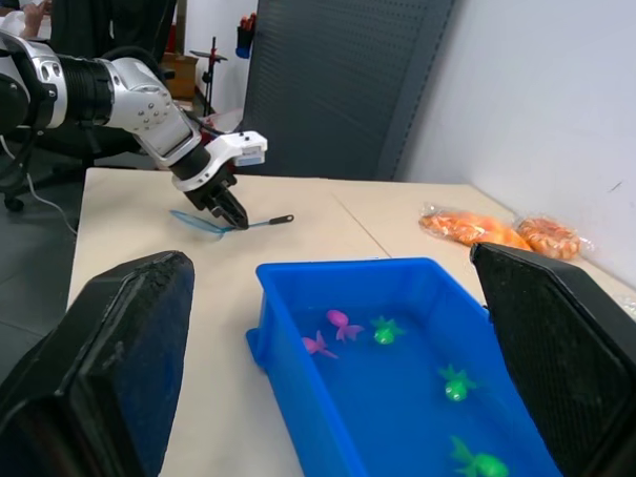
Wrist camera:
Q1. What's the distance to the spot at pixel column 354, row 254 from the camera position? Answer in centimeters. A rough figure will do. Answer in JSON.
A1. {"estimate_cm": 57}

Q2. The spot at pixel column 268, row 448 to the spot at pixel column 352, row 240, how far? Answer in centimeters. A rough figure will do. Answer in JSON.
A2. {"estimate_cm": 36}

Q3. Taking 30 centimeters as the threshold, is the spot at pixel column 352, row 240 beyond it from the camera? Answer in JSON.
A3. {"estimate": true}

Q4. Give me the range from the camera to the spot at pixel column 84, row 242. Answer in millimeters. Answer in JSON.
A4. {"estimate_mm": 447}

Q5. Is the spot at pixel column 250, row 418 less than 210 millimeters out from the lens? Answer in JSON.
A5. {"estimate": false}

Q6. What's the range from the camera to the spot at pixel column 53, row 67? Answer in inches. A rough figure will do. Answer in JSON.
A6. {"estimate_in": 14}

